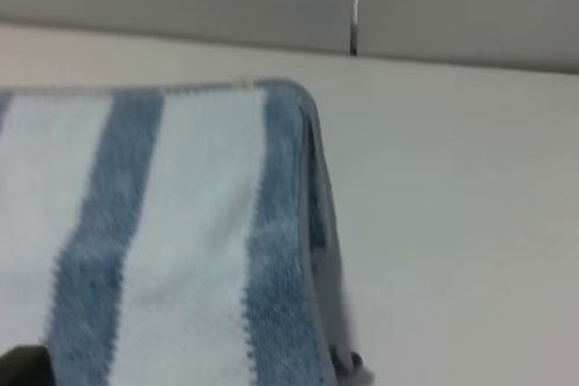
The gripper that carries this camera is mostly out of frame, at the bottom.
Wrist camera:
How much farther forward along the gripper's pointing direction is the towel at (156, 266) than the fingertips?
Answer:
Around 0.319m.
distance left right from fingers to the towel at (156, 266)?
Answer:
0.094m left.
